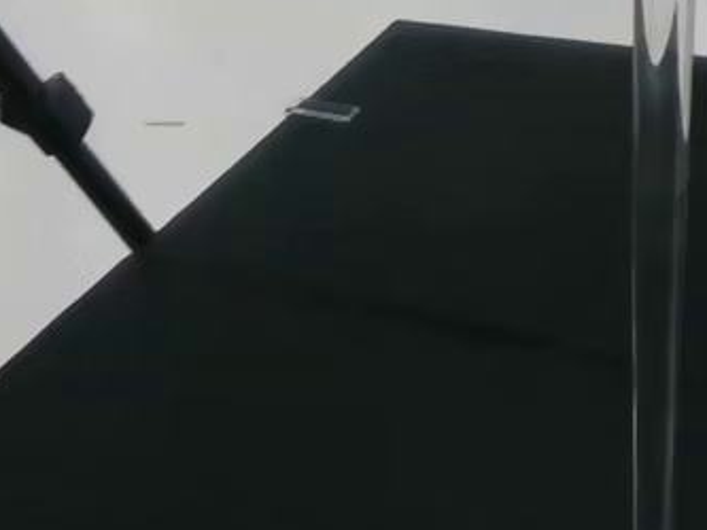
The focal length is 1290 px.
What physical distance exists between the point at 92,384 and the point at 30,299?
4.162ft

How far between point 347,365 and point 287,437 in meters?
0.055

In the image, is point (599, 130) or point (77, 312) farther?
point (599, 130)

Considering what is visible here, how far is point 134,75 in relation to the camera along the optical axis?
2.405 meters

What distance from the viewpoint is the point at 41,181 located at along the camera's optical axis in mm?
2158

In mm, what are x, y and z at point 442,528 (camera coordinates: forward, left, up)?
(545, -37, -110)

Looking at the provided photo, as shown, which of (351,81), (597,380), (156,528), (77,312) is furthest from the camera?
(351,81)

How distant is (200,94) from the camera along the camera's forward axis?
7.610ft

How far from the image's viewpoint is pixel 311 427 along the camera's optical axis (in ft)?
1.986

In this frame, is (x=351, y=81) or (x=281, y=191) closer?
(x=281, y=191)

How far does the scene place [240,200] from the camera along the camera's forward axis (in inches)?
30.55

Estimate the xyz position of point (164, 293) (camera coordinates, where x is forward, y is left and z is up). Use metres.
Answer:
(0.704, 0.099, -0.015)

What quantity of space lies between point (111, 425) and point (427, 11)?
1.995 meters

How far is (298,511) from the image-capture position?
56.2 centimetres

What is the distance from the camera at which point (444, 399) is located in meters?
0.611

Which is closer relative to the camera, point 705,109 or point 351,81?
point 705,109

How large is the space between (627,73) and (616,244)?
20.8 cm

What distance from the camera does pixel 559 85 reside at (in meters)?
0.861

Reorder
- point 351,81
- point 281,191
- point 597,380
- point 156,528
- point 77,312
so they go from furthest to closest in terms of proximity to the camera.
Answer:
1. point 351,81
2. point 281,191
3. point 77,312
4. point 597,380
5. point 156,528

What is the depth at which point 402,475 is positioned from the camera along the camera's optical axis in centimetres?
57.3

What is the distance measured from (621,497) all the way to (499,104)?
36.4cm

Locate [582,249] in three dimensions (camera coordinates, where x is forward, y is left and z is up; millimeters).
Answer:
(700, -125, 8)

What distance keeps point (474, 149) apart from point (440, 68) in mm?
116
